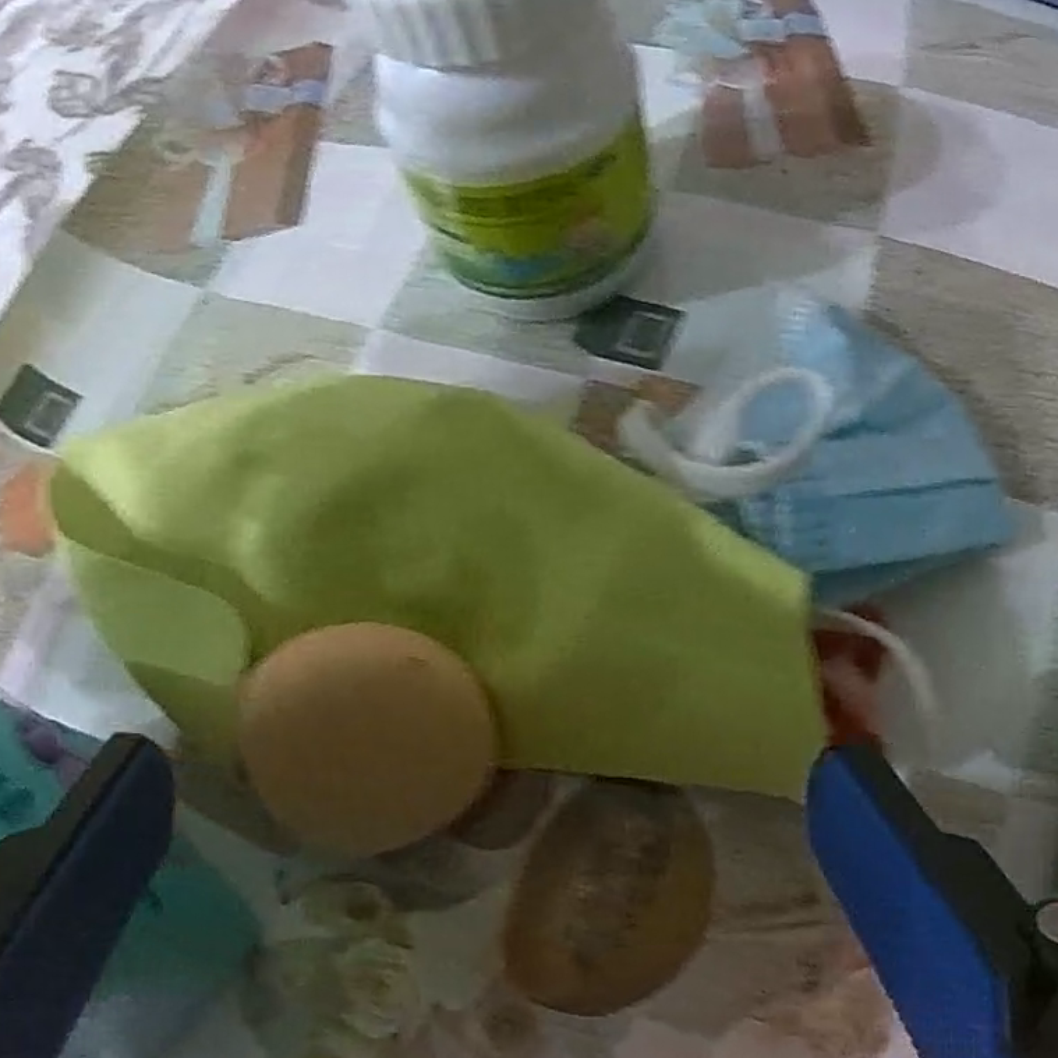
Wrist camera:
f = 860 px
To place the green cloth at (413,551) at the blue face mask, the robot would have to move it horizontally to the right in the image.
In this photo, the way the white-capped bottle must go, left or right, to reach the blue face mask is right.
To bring the tan round puff to the horizontal middle of the image, push it to the right.
Toward the tan round puff, the blue face mask must move in the image in this vertical direction: down.
